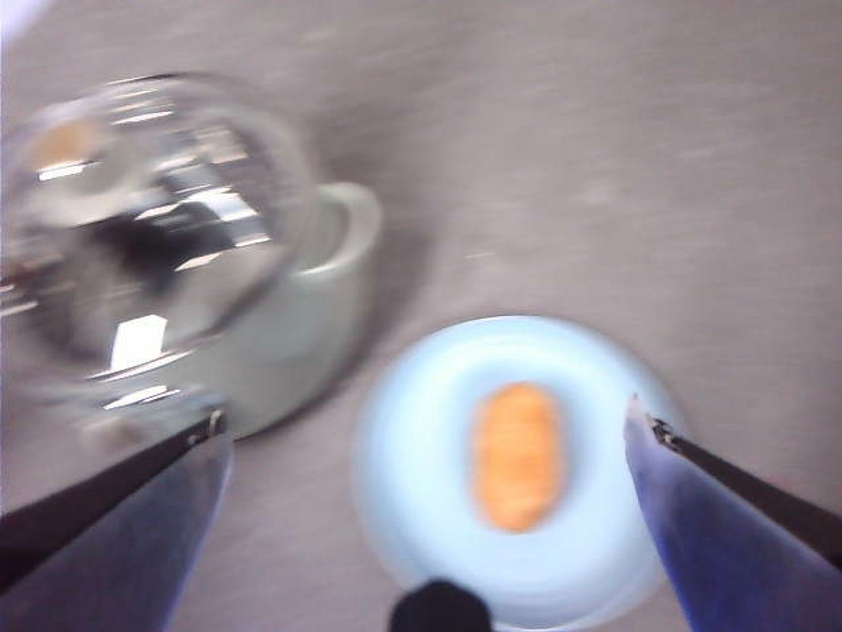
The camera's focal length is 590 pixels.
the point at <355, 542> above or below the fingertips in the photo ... below
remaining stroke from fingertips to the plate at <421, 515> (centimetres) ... 19.5
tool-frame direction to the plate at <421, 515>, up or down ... down
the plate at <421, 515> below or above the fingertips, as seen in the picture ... below
